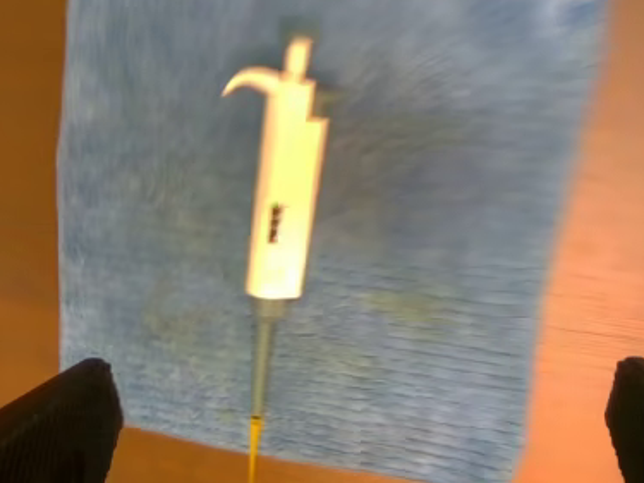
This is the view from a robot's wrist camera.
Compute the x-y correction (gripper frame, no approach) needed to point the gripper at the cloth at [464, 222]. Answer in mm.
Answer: Go 52 millimeters to the right and 82 millimeters down.
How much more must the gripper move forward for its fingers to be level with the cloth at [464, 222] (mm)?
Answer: The cloth is 205 millimeters ahead.
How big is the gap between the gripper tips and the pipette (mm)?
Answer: Distance is 208 millimeters.
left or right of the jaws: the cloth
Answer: Looks like right.
